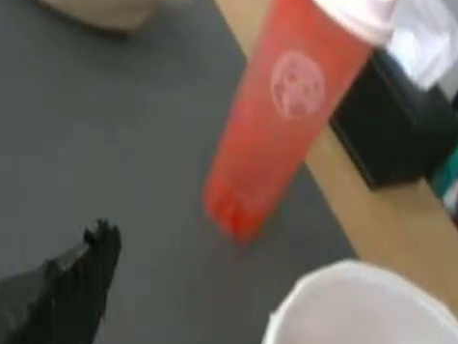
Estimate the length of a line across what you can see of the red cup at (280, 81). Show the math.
Real span ≈ 16.8 cm
Edges: (205, 205), (324, 12)
Span in pixels = √((324 − 205)² + (205 − 12)²) = 227 px
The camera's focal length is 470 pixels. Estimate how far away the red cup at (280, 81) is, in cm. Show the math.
Depth = focal length × real span / span in pixels = 470 × 16.8 / 227 = 34.8 cm
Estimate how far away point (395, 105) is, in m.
0.545
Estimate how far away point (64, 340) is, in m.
0.100
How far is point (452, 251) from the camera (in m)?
0.620
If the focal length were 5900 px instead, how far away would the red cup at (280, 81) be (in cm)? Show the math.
Depth = focal length × real span / span in pixels = 5900 × 16.8 / 227 = 436.7 cm
